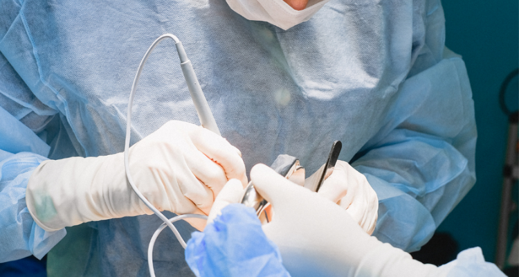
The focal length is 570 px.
Query: Guess how far the white surgical glove at (154, 172) is from the lens. In mm, please.
Result: 646 mm
